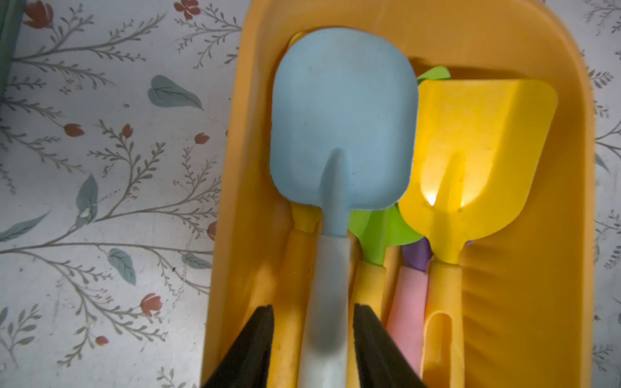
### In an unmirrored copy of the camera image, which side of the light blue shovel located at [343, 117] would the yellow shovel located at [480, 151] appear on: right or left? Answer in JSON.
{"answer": "right"}

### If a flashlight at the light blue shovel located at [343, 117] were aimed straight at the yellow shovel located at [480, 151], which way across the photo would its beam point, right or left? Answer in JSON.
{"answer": "right"}

